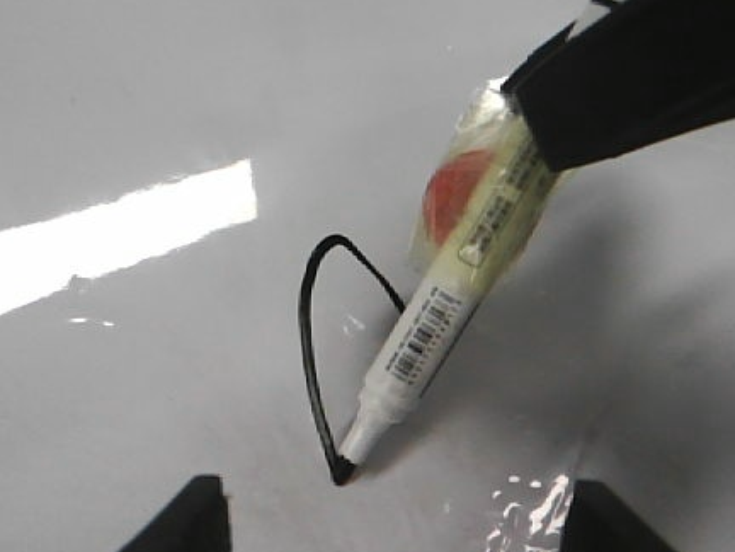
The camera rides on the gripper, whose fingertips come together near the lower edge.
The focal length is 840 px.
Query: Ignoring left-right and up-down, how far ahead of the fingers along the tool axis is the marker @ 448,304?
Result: Roughly 90 millimeters.
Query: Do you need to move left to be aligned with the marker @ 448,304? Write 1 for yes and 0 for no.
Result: 0
